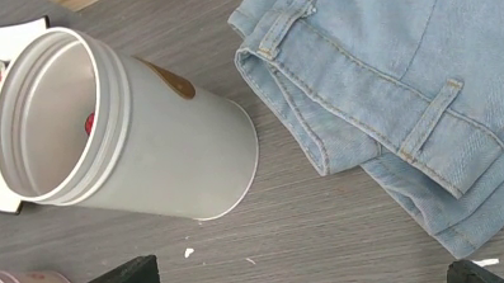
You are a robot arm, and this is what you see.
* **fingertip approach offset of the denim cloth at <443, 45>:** 20 centimetres.
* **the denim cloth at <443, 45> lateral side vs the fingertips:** Right.
